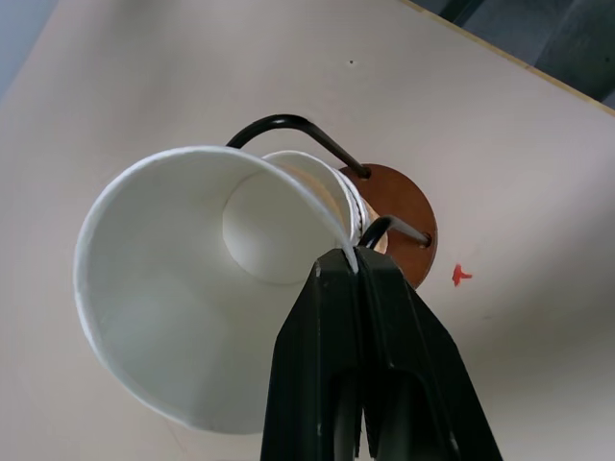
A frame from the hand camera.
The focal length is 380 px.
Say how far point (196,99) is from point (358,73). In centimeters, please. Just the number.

16.8

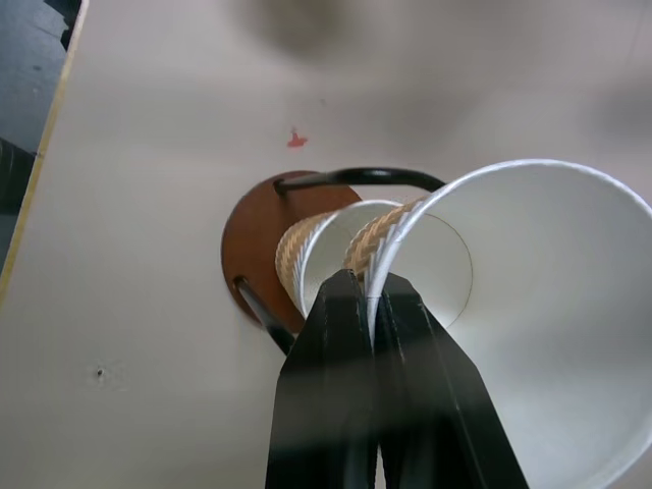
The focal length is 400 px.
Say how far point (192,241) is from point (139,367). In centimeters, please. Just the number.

8.3

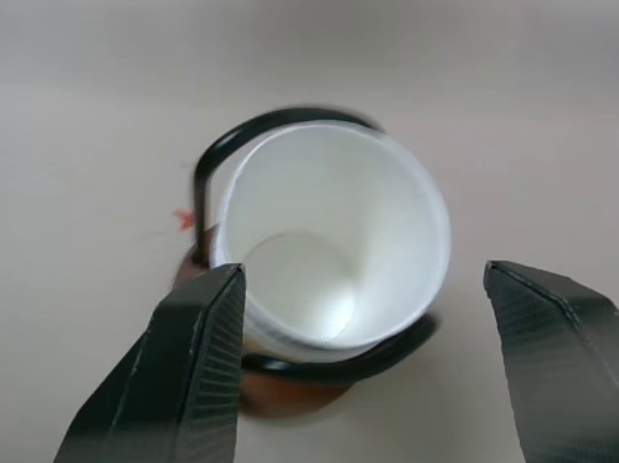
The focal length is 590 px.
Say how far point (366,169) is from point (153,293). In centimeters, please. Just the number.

14.0

